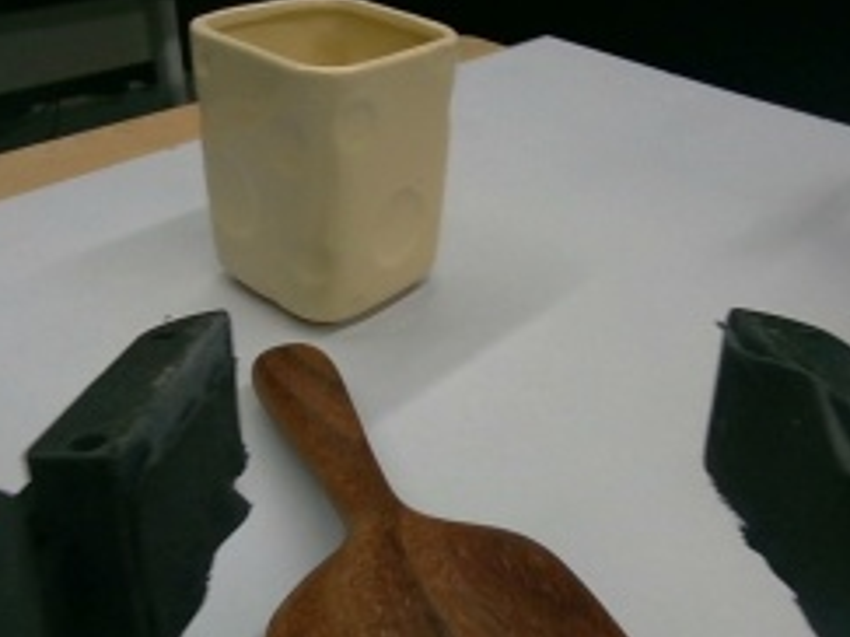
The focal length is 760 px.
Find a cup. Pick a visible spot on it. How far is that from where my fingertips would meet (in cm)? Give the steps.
Where the fingertips would meet: pixel (457, 359), depth: about 10.8 cm
Cup: pixel (323, 145), depth: about 26.8 cm
Ahead = object depth - fingertip depth = 26.8 - 10.8 = 16.0 cm
Right of the fingertips: about -4.0 cm
Down from the fingertips: about -8.3 cm
Total distance = sqrt(ahead^2 + right^2 + down^2) = sqrt(16.0^2 + (-4.0)^2 + (-8.3)^2) = 18.5 cm
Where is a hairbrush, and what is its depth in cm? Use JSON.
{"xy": [452, 617], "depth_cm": 17.5}
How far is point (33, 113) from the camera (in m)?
1.67
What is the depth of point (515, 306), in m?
0.36
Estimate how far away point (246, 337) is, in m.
0.32
